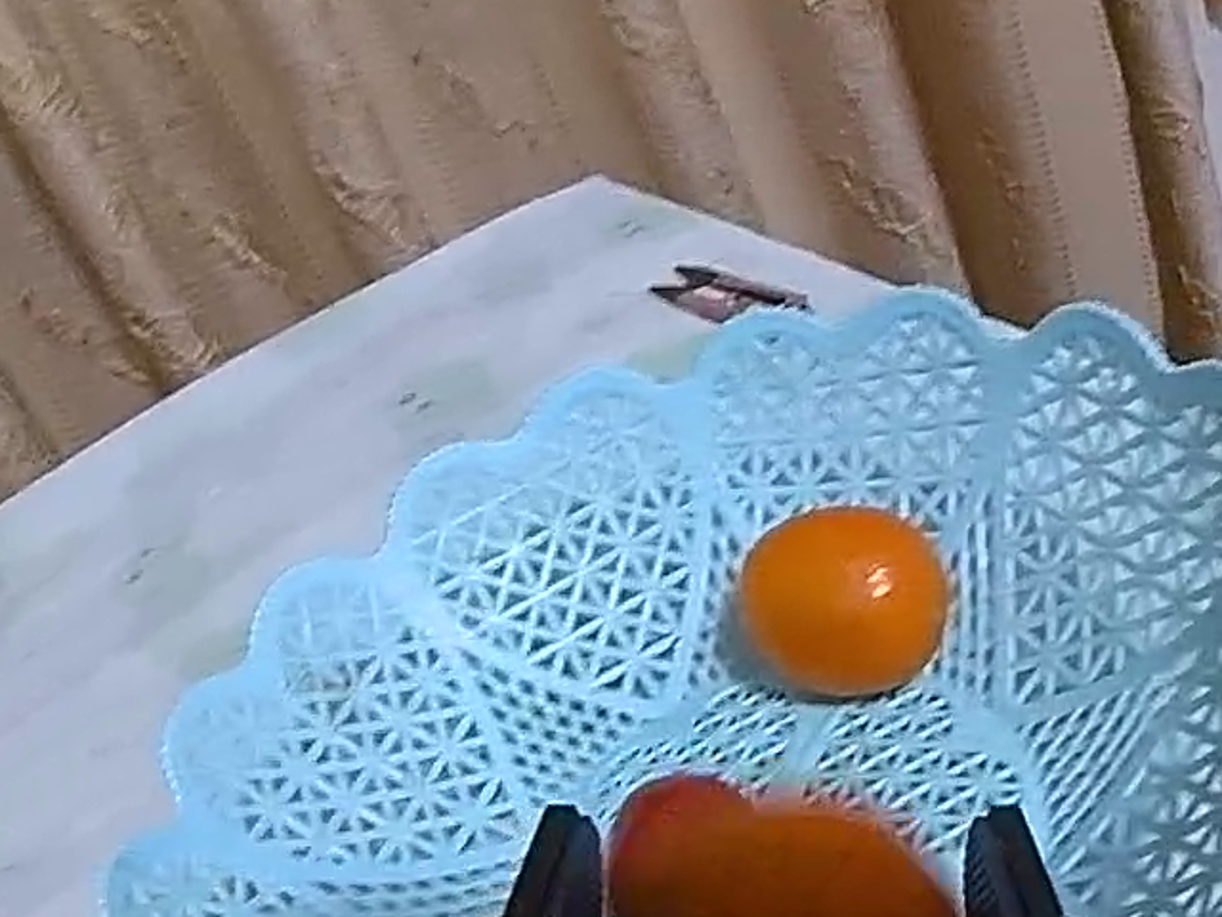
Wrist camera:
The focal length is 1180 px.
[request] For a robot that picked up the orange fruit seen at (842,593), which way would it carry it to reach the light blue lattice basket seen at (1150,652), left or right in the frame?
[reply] right
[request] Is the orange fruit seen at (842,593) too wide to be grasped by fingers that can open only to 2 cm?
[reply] yes
